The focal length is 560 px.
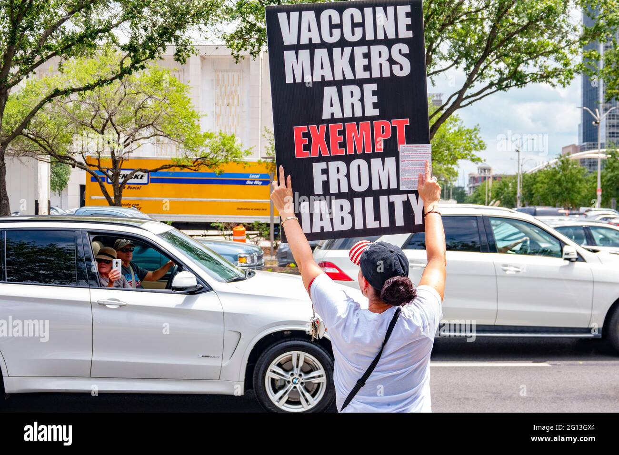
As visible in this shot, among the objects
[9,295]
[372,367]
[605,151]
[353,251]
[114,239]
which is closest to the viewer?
[372,367]

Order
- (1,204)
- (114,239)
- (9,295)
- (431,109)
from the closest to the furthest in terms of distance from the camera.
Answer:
(9,295)
(114,239)
(1,204)
(431,109)

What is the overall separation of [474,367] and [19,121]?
66.9ft

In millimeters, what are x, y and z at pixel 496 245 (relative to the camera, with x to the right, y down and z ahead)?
(2469, 242, 7352)

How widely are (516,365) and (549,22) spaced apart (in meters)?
9.01

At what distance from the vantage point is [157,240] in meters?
5.11

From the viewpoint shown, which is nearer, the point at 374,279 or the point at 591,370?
the point at 374,279

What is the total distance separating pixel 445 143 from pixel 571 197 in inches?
1502

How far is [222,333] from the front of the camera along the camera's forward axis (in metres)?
4.77

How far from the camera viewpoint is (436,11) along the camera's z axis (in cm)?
1167

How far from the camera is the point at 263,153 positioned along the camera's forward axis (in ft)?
123

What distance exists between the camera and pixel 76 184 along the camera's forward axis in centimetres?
3856

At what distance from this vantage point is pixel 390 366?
2113mm

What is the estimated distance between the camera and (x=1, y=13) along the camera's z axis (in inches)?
416

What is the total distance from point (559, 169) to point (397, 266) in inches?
2366

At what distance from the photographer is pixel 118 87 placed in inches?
821

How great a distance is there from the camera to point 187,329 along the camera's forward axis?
4.76 metres

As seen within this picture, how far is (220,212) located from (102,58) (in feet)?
30.2

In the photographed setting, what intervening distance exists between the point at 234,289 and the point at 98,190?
23.7m

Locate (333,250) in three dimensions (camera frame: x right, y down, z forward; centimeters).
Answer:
(32, 30, 746)

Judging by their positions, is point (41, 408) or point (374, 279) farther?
point (41, 408)

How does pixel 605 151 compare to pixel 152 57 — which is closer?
pixel 152 57

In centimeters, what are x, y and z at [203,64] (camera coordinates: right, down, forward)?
(-689, -1064, 3628)
